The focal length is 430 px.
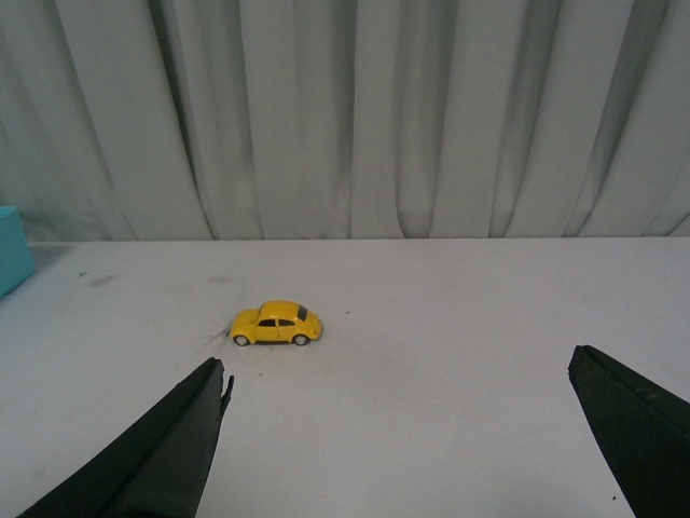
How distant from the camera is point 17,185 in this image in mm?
633

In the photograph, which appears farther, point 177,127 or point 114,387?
point 177,127

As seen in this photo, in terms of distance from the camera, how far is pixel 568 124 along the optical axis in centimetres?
56.8

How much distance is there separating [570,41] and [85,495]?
62.4cm

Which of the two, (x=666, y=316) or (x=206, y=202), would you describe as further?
(x=206, y=202)

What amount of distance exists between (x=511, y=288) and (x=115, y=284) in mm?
559

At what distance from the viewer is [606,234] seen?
0.68 m

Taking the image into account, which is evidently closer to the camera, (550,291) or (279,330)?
(279,330)

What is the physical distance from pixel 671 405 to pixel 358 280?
1.770 feet

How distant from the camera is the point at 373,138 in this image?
22.95 inches

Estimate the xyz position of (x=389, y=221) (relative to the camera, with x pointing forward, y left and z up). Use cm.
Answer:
(66.3, -6.8, 6.5)

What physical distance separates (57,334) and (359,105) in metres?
0.47

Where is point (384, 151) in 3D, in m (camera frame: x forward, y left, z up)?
(0.593, -0.054, 0.155)

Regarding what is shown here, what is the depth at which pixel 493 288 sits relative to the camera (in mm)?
598

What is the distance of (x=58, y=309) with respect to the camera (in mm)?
563

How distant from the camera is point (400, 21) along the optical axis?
1.650ft

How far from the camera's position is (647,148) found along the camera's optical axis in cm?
58.0

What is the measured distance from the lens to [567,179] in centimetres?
61.3

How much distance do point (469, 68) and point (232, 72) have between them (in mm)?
306

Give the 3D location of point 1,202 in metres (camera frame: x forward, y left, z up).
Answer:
(0.653, 0.528, 0.095)

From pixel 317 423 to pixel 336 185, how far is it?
1.153 feet
